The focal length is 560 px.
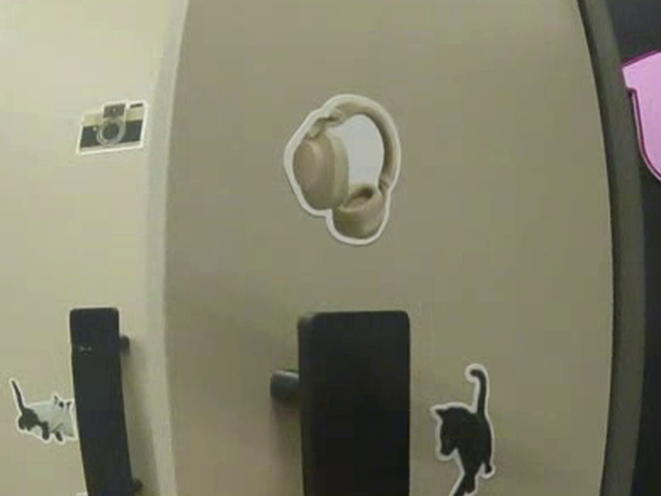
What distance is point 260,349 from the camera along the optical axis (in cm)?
12.1

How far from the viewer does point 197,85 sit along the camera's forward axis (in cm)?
12.3

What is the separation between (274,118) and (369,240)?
43 mm

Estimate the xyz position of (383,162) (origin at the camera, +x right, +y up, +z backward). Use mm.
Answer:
(14, 27, -145)

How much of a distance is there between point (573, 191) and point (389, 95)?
85 mm

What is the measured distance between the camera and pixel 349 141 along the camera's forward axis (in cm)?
14.0

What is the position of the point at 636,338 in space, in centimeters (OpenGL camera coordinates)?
(12.4, -3.6, -19.2)

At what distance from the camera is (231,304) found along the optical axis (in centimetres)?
11.9

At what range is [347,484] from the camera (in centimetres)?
10.3

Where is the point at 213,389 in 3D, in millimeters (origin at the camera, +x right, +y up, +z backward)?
(-26, -35, -115)

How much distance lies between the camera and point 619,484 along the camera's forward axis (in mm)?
182

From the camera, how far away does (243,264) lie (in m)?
0.122

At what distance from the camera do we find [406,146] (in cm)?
15.0

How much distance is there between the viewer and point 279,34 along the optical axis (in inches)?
5.24
